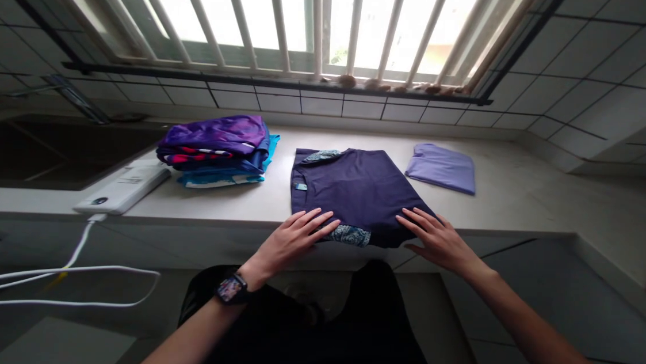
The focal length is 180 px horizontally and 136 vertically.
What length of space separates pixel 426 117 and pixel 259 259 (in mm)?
757

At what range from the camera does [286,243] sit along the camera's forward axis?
32.3 centimetres

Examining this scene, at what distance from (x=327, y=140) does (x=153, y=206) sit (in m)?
0.534

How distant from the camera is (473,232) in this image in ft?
1.227

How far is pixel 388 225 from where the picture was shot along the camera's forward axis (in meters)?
0.351

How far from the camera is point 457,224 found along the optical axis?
0.370 meters

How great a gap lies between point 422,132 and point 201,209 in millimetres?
807

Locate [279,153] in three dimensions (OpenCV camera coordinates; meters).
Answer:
(-0.141, -0.128, 0.624)

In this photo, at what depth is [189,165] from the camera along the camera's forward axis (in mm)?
400

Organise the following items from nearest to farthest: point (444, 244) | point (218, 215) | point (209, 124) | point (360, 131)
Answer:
point (444, 244)
point (218, 215)
point (209, 124)
point (360, 131)

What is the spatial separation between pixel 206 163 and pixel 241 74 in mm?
438

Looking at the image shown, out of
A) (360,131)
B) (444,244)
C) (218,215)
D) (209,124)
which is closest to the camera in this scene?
(444,244)

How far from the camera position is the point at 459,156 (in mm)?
542

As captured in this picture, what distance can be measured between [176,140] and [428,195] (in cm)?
58.4

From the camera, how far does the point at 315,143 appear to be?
0.685 m

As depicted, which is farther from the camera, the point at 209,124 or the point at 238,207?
the point at 209,124

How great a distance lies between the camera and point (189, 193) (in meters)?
0.422

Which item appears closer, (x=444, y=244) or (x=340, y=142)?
(x=444, y=244)

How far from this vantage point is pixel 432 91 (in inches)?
21.36

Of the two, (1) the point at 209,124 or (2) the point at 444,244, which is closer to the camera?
(2) the point at 444,244

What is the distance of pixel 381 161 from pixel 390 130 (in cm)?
32.1

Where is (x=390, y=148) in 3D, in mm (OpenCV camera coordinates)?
(236, -153, 603)

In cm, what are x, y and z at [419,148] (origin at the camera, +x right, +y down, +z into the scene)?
(32.1, -14.7, 56.1)
